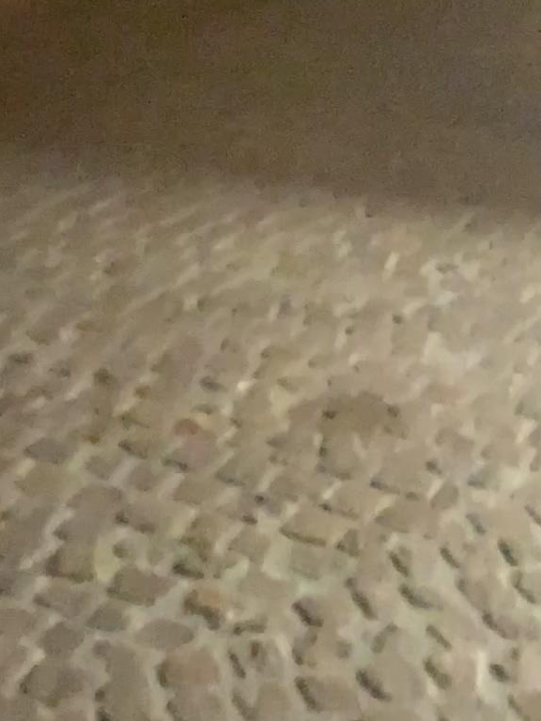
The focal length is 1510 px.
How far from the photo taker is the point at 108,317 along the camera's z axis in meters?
3.36

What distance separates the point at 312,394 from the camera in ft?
9.92

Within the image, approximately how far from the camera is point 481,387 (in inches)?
122

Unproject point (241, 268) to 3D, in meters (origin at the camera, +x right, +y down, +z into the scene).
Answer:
(-0.07, -0.22, 3.69)

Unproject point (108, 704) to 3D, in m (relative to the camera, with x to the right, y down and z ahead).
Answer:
(-0.22, 0.47, 2.02)

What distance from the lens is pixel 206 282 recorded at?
3587 mm

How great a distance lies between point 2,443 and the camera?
274 cm

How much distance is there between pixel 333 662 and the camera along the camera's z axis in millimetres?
2144

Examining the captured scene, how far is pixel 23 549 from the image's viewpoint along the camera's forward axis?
2.39m

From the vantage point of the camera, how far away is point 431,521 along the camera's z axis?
101 inches

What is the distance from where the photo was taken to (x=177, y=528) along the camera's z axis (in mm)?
2480
